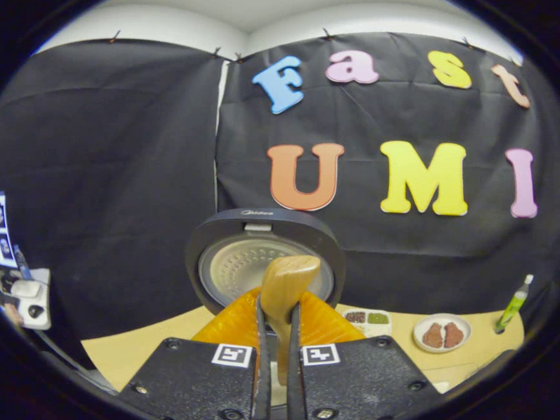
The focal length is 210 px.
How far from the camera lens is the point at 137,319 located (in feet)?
2.630

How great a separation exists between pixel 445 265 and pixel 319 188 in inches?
24.67

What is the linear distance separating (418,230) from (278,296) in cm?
74.6

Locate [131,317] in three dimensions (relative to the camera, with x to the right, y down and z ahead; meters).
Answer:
(-0.838, 0.702, 0.781)

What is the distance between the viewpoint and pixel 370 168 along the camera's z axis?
0.693 metres

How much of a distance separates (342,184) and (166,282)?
3.448 ft

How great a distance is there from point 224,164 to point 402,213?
775 mm

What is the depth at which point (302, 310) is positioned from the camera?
0.105 m

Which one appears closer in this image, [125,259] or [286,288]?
[286,288]

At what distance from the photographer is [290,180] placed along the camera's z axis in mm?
791

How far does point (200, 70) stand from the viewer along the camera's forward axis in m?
0.839

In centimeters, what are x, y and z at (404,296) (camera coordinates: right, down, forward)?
(50.9, 40.0, 65.4)

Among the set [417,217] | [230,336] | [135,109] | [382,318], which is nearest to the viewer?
[230,336]

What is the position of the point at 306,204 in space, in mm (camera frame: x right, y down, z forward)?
(102, -22, 780)

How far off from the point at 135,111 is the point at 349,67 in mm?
1055

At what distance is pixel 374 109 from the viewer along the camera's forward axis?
0.654 m

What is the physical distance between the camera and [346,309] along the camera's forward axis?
1.966ft

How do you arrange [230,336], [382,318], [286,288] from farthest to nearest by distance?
[382,318], [286,288], [230,336]

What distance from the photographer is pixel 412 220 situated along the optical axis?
65.0 centimetres

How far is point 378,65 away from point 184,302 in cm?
172.8

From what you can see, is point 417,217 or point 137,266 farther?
point 137,266

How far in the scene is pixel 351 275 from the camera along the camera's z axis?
2.411 feet

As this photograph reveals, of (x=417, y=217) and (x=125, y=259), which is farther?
(x=125, y=259)
